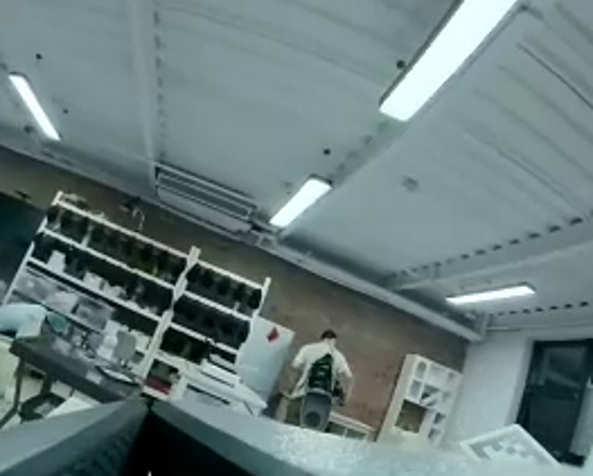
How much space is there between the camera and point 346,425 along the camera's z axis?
461.5 cm

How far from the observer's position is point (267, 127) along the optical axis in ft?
9.91

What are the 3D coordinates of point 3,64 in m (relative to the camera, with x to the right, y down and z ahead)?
(-3.049, -2.076, 2.576)

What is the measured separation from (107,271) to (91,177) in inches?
57.69

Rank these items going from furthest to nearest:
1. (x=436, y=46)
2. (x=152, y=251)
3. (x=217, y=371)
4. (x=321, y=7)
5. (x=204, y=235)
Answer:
(x=204, y=235) > (x=152, y=251) > (x=217, y=371) > (x=321, y=7) > (x=436, y=46)

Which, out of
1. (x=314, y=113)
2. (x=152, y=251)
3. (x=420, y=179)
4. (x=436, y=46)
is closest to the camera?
(x=436, y=46)

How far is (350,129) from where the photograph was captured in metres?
2.80

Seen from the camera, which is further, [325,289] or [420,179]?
[325,289]

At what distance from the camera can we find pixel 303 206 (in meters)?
3.42

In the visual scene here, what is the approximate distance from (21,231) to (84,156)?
4.608 feet

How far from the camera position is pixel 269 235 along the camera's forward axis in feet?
15.57

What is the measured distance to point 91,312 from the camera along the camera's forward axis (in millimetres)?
3429

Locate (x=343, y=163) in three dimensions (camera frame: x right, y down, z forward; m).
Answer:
(0.440, -0.662, 3.240)

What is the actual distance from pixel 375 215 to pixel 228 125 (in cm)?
184.9

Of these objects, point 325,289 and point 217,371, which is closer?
point 217,371

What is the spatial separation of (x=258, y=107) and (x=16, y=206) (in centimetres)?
354.3

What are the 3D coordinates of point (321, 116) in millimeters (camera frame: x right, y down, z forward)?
(227, -941, 2736)

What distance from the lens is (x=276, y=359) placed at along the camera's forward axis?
4203mm

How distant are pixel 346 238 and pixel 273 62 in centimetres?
276.3

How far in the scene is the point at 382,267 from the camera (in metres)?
5.22

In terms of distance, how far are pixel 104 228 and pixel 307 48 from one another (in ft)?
10.12

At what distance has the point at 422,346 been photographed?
5462 mm

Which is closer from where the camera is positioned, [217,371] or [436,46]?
[436,46]
